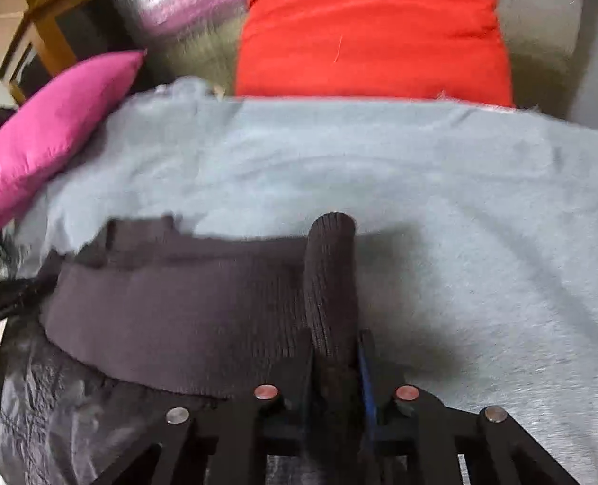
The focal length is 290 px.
Could you estimate how far the spot at <513, 303> is from the camera? Tell me briefly.
Around 127 millimetres.
Distance from camera to the spot at <264, 39>: does it exceed 600 millimetres? Return a boolean.
False
How far away from the viewer does the spot at <305, 354> sit? Tell me briefly.
It's 100 millimetres away.
When you look at this picture and think about how far things are from the camera, which would you say is nearer, the spot at <133, 151> or the spot at <112, 246>? Tell me briefly.
That would be the spot at <112, 246>.
From the camera's point of view, is the spot at <351, 424> or the spot at <273, 92> farther away? Tell me briefly.
Looks like the spot at <273, 92>.
